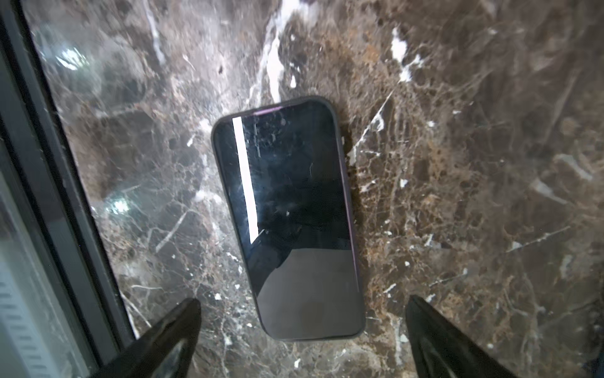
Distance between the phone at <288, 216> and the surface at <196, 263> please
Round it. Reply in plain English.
Straight-line distance, the phone at <288, 216> to the surface at <196, 263>: 0.08 m.
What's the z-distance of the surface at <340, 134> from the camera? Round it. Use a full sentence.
From where the picture was taken, the surface at <340, 134> is about 0.12 m away.
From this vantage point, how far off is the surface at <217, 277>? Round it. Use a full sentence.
The distance from the camera to the surface at <217, 277> is 0.16 m.
